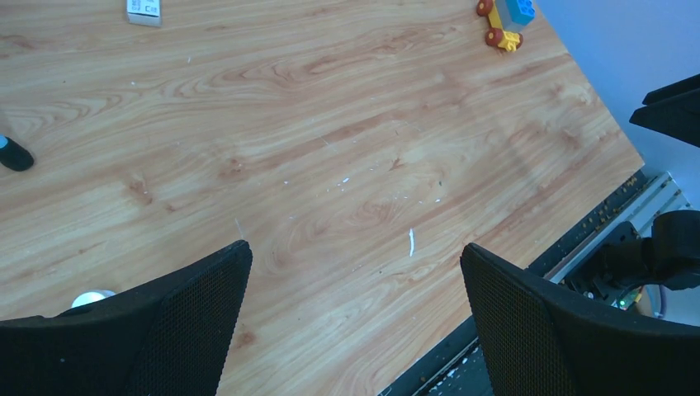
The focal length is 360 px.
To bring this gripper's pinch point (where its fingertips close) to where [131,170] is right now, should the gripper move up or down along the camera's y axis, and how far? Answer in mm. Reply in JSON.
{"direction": "up", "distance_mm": 48}

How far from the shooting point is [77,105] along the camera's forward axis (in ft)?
1.097

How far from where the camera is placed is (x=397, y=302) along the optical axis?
0.393 metres

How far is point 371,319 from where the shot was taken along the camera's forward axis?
1.233 feet

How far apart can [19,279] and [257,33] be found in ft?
1.127

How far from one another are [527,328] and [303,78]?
0.411m

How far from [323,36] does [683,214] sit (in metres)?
0.510

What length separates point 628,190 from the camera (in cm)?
64.4

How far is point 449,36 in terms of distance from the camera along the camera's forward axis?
0.575 metres

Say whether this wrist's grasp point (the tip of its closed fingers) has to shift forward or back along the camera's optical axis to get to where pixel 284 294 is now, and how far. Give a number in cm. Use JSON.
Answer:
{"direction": "forward", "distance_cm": 20.2}

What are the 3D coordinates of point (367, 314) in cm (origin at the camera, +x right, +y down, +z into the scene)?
(1.2, 11.9, 37.6)

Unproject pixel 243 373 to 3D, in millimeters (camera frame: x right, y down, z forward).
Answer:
(-100, 153, 316)

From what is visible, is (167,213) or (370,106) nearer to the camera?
(167,213)

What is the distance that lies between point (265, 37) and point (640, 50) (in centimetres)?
67.4

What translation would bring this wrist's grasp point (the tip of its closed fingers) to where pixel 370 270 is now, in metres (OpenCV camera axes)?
(0.016, 0.057, 0.243)

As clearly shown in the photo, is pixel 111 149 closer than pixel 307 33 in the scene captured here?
Yes

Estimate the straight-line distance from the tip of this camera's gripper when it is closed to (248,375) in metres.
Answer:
0.236

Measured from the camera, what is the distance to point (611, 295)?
1.675ft

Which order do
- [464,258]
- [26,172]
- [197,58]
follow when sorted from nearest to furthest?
[464,258], [26,172], [197,58]

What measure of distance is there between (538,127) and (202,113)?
51.0 centimetres

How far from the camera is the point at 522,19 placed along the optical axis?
0.568 meters

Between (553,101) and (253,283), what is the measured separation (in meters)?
0.588

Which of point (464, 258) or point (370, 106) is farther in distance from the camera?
point (370, 106)

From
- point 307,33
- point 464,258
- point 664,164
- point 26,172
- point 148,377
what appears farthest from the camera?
point 664,164

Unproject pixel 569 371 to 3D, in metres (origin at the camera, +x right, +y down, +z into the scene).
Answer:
(0.044, 0.035, 0.072)

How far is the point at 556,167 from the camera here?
1.868ft

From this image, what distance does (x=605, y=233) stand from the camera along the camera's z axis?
55.6cm
